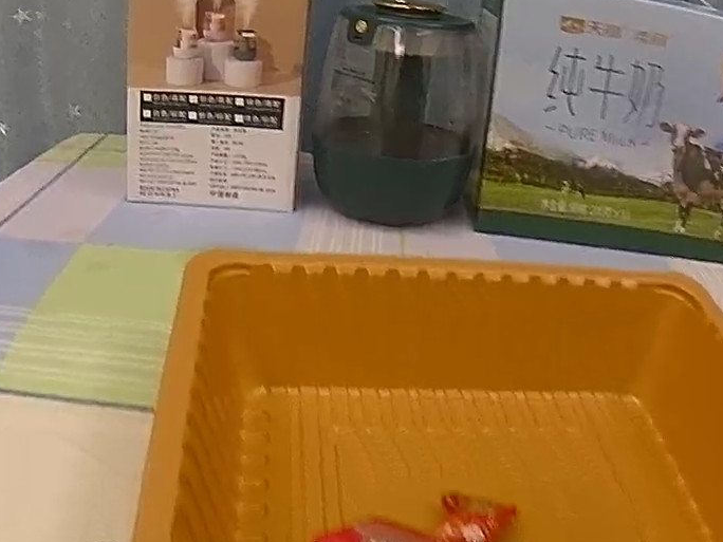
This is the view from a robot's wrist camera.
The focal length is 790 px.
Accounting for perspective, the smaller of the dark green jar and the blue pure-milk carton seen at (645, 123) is the dark green jar.
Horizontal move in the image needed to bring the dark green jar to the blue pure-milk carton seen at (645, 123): right.
